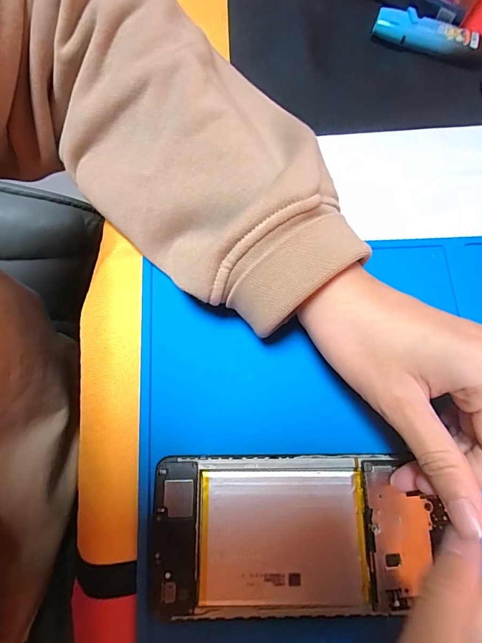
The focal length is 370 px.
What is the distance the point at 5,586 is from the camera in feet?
1.036

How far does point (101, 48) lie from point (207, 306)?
150 millimetres

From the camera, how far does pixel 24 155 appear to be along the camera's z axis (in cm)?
24.9

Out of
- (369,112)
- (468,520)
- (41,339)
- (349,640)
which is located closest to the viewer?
(468,520)

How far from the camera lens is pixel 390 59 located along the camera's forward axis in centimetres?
26.3

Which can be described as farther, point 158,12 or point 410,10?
point 410,10

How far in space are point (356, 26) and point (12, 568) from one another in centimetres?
51.2

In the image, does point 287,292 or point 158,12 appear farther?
point 158,12

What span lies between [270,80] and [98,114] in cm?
13.6

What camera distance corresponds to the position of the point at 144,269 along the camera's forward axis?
0.731 feet

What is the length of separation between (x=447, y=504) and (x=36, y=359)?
0.936 ft

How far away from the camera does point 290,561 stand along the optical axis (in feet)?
0.603

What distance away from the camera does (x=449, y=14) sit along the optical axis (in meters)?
0.257

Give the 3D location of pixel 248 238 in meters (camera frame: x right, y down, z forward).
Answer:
(0.004, -0.038, 0.166)

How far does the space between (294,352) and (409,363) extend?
0.069m

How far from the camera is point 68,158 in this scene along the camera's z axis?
0.724 feet

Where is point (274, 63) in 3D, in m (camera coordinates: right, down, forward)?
(0.025, -0.194, 0.268)

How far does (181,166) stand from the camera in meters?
0.188

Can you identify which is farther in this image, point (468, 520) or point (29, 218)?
point (29, 218)

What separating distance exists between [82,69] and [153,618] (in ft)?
0.914

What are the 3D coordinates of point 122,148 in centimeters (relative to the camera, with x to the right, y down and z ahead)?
(-6.6, -9.7, 20.4)

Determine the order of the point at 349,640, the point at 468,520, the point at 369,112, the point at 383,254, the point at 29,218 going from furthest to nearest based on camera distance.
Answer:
the point at 29,218 → the point at 369,112 → the point at 383,254 → the point at 349,640 → the point at 468,520

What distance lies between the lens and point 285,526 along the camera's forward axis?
0.616 feet
